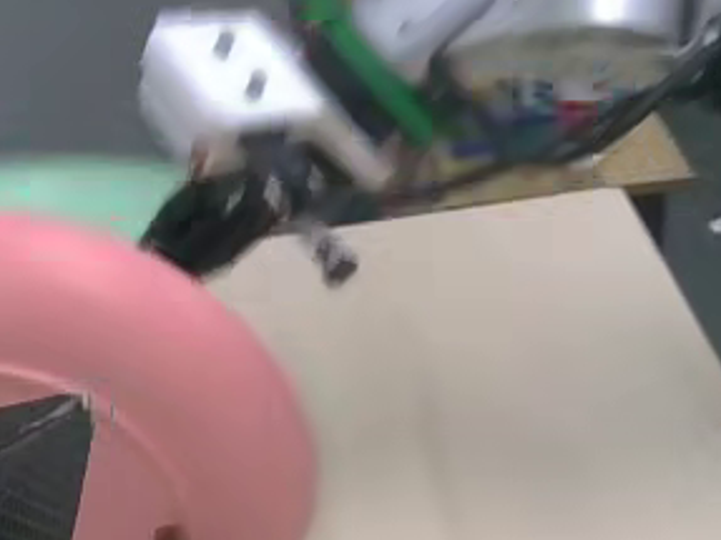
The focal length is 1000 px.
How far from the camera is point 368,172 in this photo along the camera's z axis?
349 millimetres

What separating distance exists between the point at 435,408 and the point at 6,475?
0.427 m

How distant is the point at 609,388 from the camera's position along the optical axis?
1.607 ft

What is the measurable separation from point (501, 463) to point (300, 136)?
198 millimetres

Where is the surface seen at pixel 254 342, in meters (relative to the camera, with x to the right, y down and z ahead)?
(-0.031, 0.022, 0.292)

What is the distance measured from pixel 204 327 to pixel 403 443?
0.731 ft

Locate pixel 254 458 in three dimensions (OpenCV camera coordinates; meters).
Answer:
(-0.030, 0.055, 0.283)

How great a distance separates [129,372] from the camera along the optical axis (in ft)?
0.860

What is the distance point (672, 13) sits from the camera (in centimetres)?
32.1

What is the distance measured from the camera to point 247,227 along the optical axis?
0.340 metres

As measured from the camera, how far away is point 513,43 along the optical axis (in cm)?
32.7

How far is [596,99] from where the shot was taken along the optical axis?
0.348m

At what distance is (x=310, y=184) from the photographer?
342mm

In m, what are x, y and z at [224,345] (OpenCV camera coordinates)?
(-0.038, 0.021, 0.277)

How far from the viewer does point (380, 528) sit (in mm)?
425
